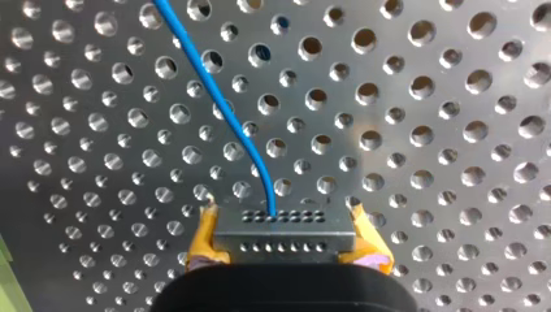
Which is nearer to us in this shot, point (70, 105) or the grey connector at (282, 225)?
grey connector at (282, 225)
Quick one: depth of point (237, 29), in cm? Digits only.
15.5
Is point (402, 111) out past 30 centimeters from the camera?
Nope
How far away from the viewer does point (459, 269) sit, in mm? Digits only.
186
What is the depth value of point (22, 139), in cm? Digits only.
19.0
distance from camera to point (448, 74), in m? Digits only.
0.146
